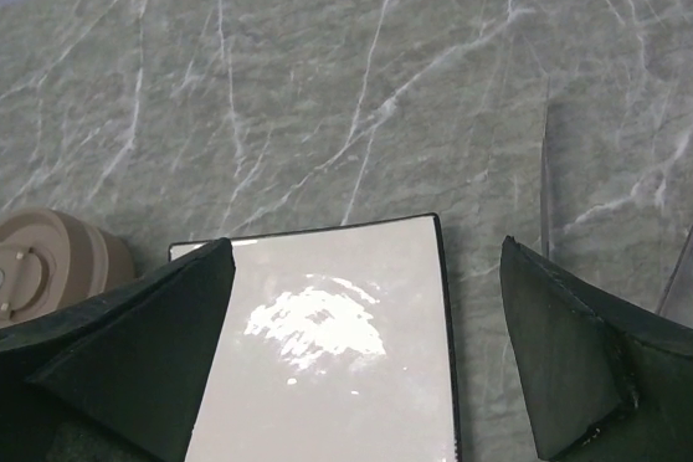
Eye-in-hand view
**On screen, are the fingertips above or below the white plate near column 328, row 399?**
Above.

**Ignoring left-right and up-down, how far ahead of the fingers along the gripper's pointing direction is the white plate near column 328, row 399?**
1.8 cm.

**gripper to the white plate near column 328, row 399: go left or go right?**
Left.

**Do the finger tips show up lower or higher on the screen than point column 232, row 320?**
Higher.

